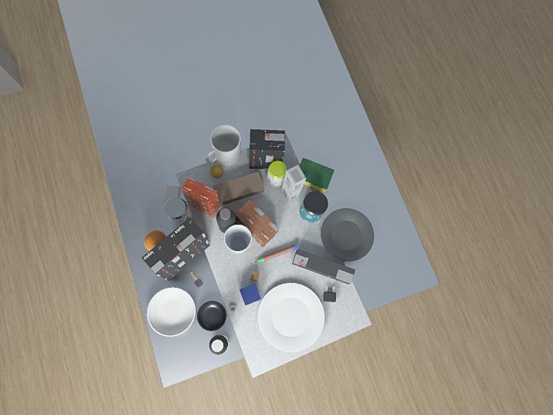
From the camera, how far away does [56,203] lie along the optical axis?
2065 mm

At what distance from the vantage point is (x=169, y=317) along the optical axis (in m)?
1.28

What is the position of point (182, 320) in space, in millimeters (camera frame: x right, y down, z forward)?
(-278, 333, 1279)

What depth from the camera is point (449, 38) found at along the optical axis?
2.44 m

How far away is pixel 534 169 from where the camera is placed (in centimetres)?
227.6

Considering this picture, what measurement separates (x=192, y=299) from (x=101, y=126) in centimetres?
64.4

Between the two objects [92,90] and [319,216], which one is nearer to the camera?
[319,216]

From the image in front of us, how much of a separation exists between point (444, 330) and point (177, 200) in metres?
1.46

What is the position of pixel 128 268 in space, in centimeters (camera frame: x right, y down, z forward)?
(-68.7, 28.0, 201.3)

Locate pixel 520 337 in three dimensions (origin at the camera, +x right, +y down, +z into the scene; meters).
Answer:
(1.155, 0.616, 2.053)

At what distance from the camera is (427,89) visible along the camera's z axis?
2.35m

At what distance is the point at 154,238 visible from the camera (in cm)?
127.6

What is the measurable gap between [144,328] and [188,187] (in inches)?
40.19

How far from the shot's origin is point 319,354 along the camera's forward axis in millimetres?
1974

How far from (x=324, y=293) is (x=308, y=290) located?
0.05 metres

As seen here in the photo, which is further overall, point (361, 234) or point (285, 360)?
point (361, 234)

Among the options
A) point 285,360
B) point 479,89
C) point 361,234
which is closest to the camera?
point 285,360

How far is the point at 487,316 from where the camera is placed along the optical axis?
6.784 feet

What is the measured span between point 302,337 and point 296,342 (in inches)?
0.97

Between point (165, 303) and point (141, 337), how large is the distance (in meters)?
0.77

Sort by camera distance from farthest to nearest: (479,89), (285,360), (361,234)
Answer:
(479,89) > (361,234) > (285,360)

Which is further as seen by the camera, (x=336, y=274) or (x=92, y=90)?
(x=92, y=90)

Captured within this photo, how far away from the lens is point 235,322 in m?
1.29
